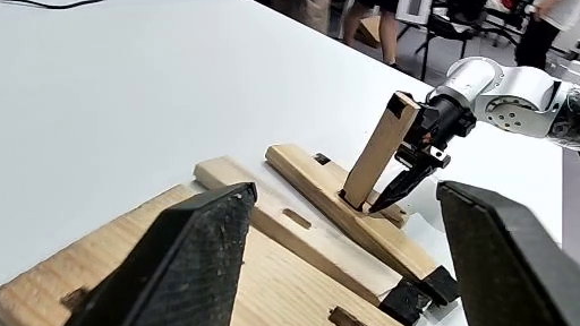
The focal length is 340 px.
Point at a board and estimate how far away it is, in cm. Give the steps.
Location: (330, 251)
Edge pixels: (199, 163), (420, 314)
Apparent span = sqrt((420 - 199)^2 + (314 - 163)^2) = 268 px
Actual span: about 22.7 cm
Distance from the camera = focal length * actual span / apparent span = 340 * 22.7 / 268 = 28.8 cm
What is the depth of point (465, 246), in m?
0.08
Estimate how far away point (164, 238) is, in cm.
6.3
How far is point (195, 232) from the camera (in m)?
0.07
